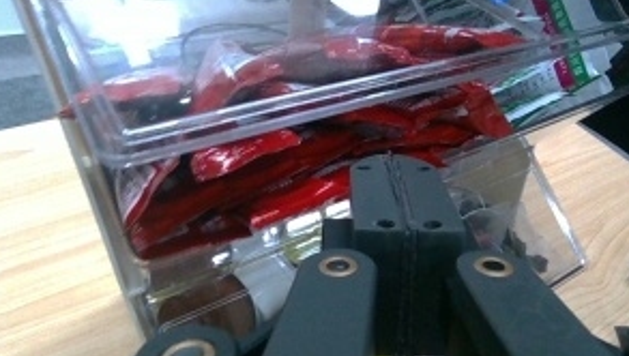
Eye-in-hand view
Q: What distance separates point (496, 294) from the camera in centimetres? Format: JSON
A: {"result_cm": 6.7}
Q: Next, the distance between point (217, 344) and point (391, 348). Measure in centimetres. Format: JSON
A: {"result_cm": 4.2}
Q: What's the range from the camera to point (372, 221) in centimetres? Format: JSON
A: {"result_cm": 8.8}
